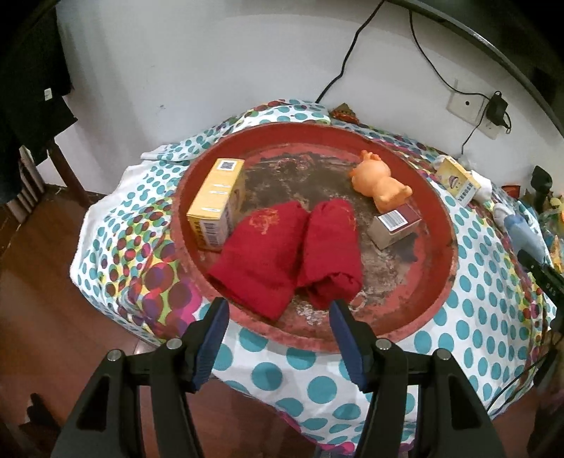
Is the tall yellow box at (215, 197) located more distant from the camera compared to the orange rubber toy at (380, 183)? No.
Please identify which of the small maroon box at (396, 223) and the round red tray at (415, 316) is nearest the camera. The round red tray.
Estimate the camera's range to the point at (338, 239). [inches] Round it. 7 inches.
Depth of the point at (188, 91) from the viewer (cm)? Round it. 43 centimetres.
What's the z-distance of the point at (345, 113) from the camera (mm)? 390 millimetres.
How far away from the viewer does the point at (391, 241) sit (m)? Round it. 0.21 metres.
